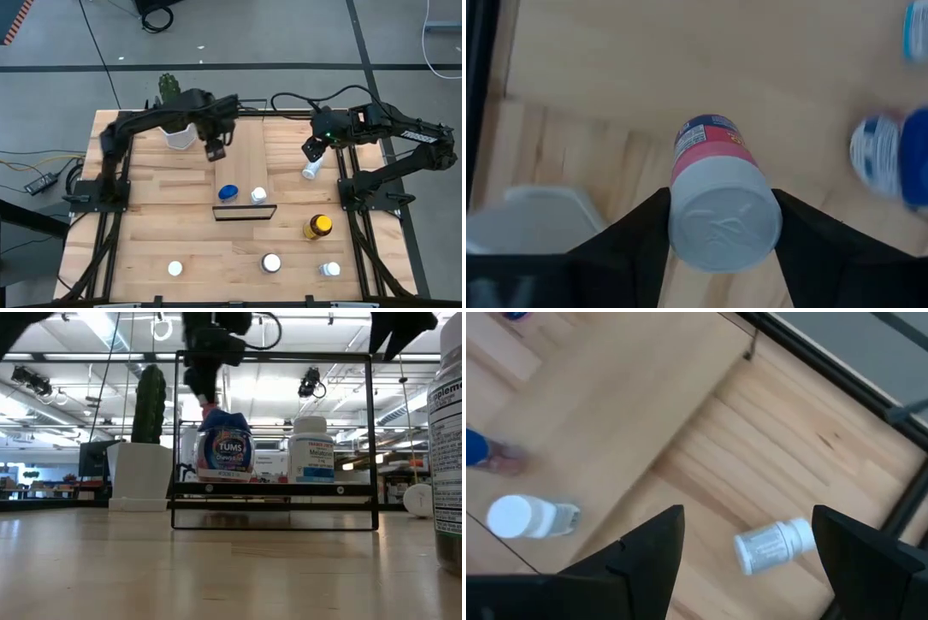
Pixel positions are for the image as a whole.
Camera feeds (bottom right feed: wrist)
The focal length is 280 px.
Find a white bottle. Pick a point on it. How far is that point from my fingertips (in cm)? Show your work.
Where the fingertips would meet: at (752, 516), depth ≈ 10.9 cm
White bottle: at (772, 545), depth ≈ 33.7 cm
Ahead = object depth − fingertip depth = 33.7 − 10.9 = 22.8 cm
Right of the fingertips ≈ 4.7 cm
Down from the fingertips ≈ 7.4 cm
Distance = √(ahead² + right² + down²) = √(22.8² + 4.7² + 7.4²) = 24.4 cm
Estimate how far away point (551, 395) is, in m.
0.360
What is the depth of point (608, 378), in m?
0.367
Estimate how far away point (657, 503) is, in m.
0.385
